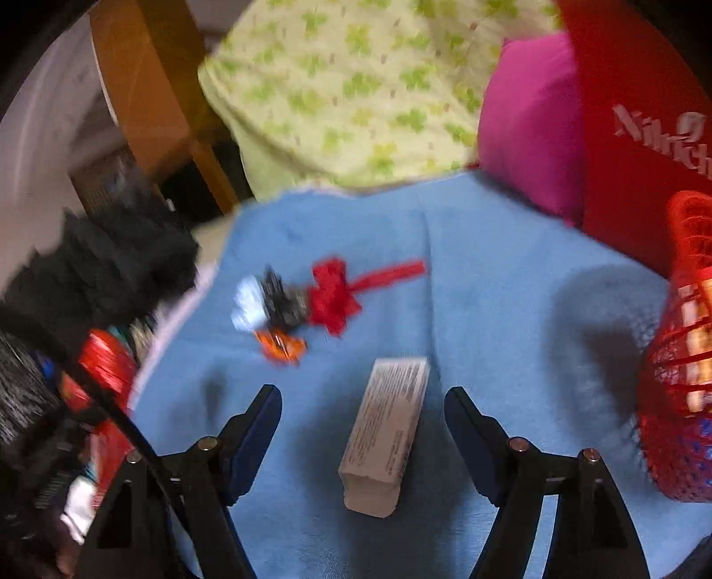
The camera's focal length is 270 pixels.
> Work out whether the spot at pixel (323, 484) or the white scrap at (247, 303) is the more distant one.
The white scrap at (247, 303).
> What margin of depth does the dark crumpled wrapper at (283, 301) have over the spot at pixel (471, 287), in mm?
45 millimetres.
> Find the distance between the red cloth strip at (338, 294) and the camera. (in mm)
319 millimetres.
> From this vantage point, how far off is the spot at pixel (361, 303), in mm?
320 millimetres.
> How far into the scene is the orange wrapper at (283, 345), counting from the camera, in mm?
304 millimetres.
> Find the real distance, not the image one, between the orange wrapper at (283, 345) and the red cloth strip at (338, 294). (in mm)
88 millimetres.
> Would you say the spot at pixel (289, 496) is behind the spot at pixel (592, 270), depth-wise, from the camera's view? (yes/no)
No.
